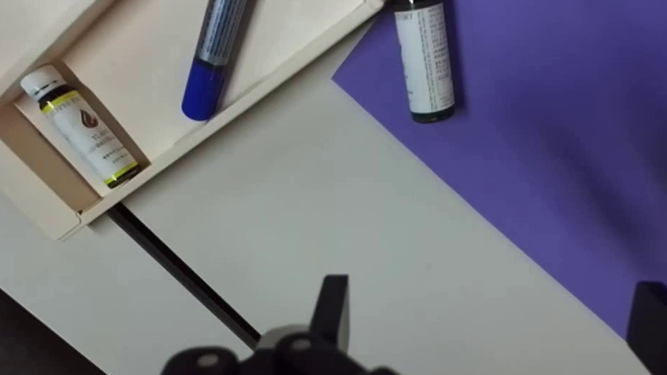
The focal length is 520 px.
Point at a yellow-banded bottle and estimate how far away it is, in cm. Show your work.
Pixel: (86, 136)
Edges: (64, 137), (95, 111)
Size in the image = √((95 − 64)² + (137 − 111)²) = 40 px
Real size ≈ 2.4 cm
Distance = focal length × real size ÷ size in the image = 520 × 2.4 ÷ 40 = 31.2 cm
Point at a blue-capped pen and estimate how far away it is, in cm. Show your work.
Pixel: (218, 46)
Edges: (198, 41), (232, 51)
Size in the image = √((232 − 198)² + (51 − 41)²) = 35 px
Real size ≈ 1.9 cm
Distance = focal length × real size ÷ size in the image = 520 × 1.9 ÷ 35 = 28.2 cm
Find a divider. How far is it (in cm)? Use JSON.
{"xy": [56, 45], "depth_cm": 31.0}
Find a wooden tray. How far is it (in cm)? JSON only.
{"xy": [6, 152], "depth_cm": 33.8}
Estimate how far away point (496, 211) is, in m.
0.325
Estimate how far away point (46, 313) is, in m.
0.461
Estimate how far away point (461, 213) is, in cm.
33.2
